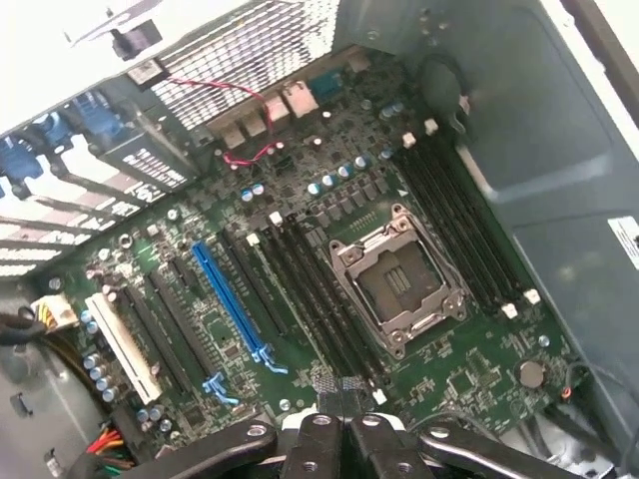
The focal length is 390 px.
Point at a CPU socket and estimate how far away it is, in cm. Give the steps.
Location: (404, 286)
Edge pixels: (370, 233), (429, 326)
Apparent size = sqrt((429 - 370)^2 + (326 - 233)^2) = 110 px
Real size ≈ 8.4 cm
Distance from the camera = focal length * real size / apparent size = 390 * 8.4 / 110 = 29.8 cm
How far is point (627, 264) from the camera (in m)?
0.21
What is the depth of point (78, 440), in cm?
25.3
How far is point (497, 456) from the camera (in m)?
0.09
